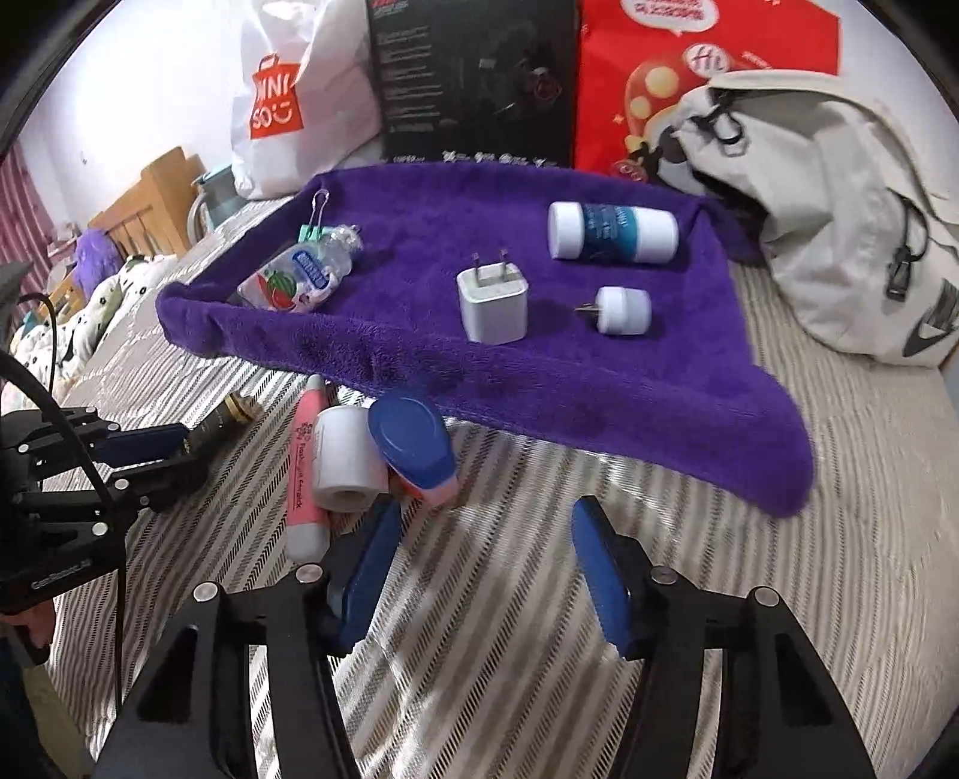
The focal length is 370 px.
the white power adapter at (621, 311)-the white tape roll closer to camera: the white tape roll
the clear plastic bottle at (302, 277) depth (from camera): 182 millimetres
